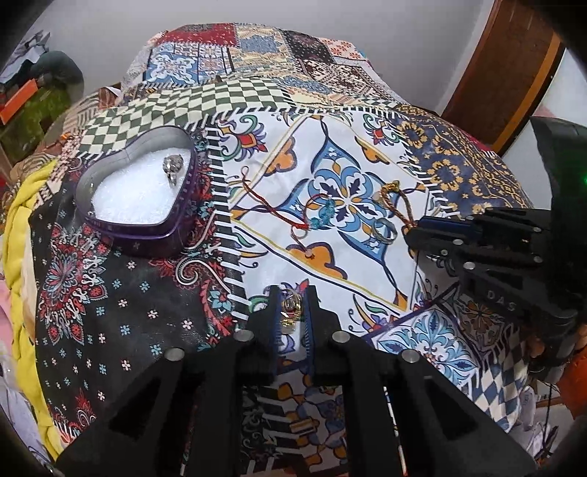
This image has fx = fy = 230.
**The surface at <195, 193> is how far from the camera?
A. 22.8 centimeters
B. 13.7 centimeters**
B

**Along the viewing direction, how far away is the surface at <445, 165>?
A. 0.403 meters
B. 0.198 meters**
B

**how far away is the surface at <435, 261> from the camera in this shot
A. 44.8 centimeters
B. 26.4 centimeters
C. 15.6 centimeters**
C

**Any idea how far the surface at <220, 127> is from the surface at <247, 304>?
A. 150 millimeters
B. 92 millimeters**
A

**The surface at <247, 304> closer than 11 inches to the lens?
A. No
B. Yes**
B

